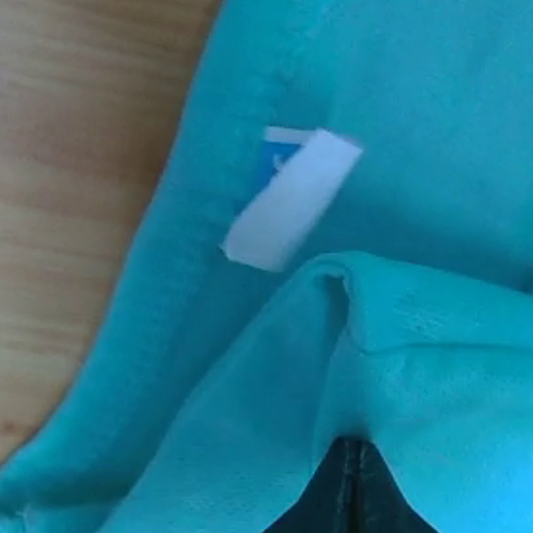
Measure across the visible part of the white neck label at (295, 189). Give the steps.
Actual size ~ 2.6 cm
Opposite edges: (265, 270), (318, 128)
Size in the image = sqrt((318 - 265)**2 + (270 - 128)**2) = 152 px
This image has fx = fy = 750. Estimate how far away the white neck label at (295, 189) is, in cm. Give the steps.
Depth = focal length * actual size / size in the image = 750 * 2.6 / 152 = 12.8 cm
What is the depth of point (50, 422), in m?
0.141
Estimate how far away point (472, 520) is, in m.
0.174
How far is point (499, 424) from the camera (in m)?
0.154
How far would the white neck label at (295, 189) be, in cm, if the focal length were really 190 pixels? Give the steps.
Depth = focal length * actual size / size in the image = 190 * 2.6 / 152 = 3.2 cm
